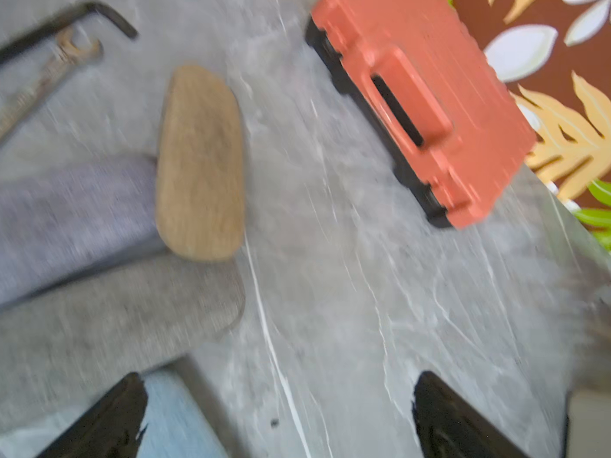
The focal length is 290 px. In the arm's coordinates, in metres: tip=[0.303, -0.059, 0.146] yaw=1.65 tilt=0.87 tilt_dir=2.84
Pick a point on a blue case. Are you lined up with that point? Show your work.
Blue case: pixel (180, 436)
Spot straight below the gripper: (203, 356)
Offset right in the picture ~ -0.017 m
Offset up in the picture ~ -0.037 m
Picture right, in the arm's axes = (cos(yaw), sin(yaw)) = (cos(1.65), sin(1.65)) = (-0.079, 0.997)
Picture up, in the arm's axes = (-sin(yaw), cos(yaw)) = (-0.997, -0.079)
Move = offset right * picture right + offset up * picture up = -0.017 * (-0.079, 0.997) + (-0.037) * (-0.997, -0.079) = (0.038, -0.014) m
New position = tip + move = (0.303, -0.059) + (0.038, -0.014) = (0.341, -0.073) m
Distance to move = sqrt(0.038**2 + (-0.014)**2) = 0.040 m
Lined up (within 0.02 m)? 0.040 >= 0.02, so no
